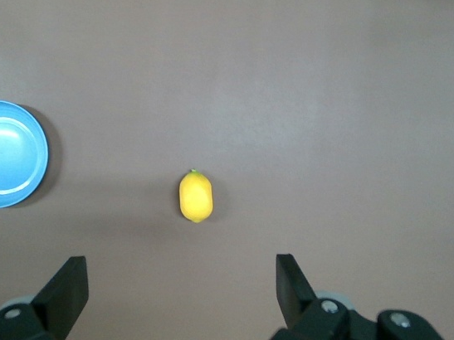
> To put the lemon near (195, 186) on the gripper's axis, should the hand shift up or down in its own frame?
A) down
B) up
A) down
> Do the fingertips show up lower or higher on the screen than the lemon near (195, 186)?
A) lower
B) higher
A) lower
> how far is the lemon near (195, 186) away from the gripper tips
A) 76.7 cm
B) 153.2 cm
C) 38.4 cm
C) 38.4 cm
